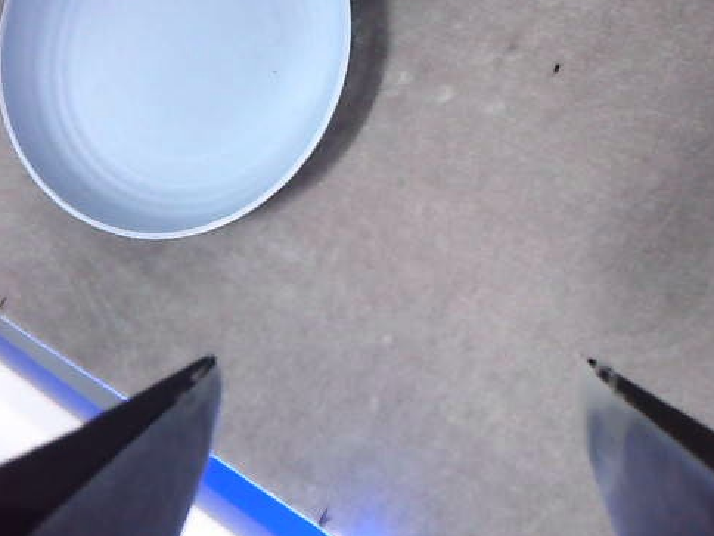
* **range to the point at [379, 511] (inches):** 13.0
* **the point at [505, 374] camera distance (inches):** 12.4
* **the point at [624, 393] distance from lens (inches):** 4.4
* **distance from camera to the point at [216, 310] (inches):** 14.2
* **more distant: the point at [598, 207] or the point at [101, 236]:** point at [101, 236]
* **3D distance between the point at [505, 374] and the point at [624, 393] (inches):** 8.1
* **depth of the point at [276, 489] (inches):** 13.6
